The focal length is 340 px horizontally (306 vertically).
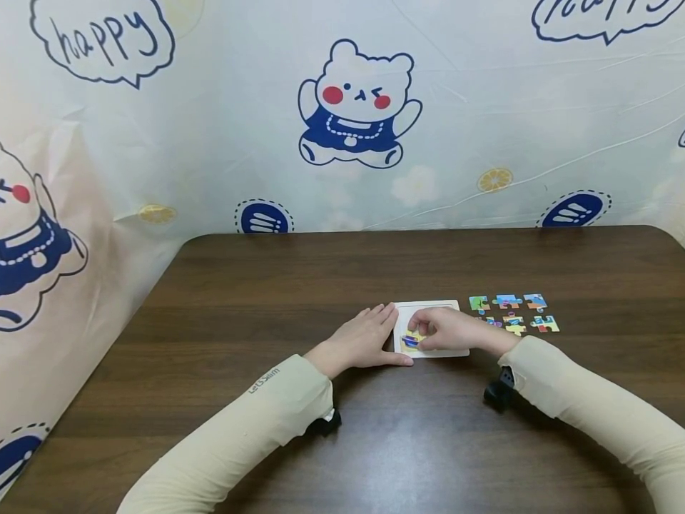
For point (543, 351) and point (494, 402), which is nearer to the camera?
point (543, 351)

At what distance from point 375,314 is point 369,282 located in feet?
0.325

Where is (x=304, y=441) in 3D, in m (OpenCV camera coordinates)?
(-0.044, 0.250, 0.421)

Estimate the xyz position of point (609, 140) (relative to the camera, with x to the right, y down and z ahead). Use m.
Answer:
(0.429, -0.210, 0.481)

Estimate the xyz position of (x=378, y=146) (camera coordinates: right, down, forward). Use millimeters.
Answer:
(61, -206, 559)

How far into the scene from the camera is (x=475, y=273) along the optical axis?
59.3 centimetres

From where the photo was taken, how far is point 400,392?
0.449 meters

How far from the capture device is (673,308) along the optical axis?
1.560 feet

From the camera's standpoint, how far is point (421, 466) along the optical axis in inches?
14.71

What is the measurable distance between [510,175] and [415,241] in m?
0.231

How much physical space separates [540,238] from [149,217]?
765mm

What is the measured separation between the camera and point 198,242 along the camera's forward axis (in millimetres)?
781

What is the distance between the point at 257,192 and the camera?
69.3cm

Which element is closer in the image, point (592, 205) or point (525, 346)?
point (525, 346)

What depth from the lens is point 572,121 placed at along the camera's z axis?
1.516 ft

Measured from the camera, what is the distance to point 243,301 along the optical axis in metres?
0.608

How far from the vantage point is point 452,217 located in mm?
669

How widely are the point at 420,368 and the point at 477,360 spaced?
84 mm

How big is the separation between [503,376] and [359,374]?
19.8 centimetres

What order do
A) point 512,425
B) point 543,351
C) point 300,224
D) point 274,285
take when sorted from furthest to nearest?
1. point 300,224
2. point 274,285
3. point 512,425
4. point 543,351

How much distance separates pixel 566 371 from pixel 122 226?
730mm

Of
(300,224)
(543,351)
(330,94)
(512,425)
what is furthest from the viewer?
(300,224)

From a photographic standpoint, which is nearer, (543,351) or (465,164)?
(543,351)
